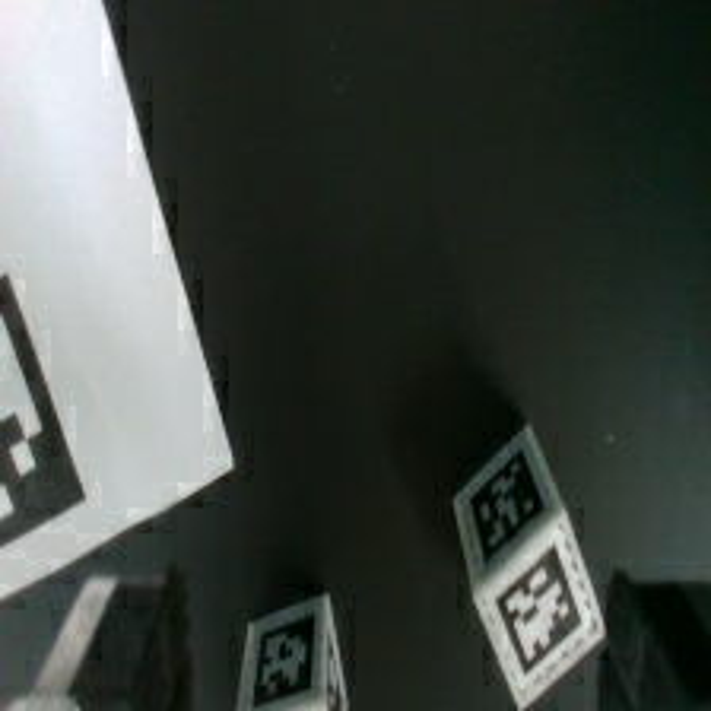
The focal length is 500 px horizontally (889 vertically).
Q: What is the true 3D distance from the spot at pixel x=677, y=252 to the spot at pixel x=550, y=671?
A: It comes to 86 mm.
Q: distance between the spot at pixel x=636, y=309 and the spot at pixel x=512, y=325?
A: Just about 41 mm.
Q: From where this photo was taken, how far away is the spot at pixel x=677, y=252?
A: Approximately 163 mm.
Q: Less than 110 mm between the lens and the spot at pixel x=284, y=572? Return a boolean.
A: False
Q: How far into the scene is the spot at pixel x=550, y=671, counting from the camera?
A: Around 158 mm.
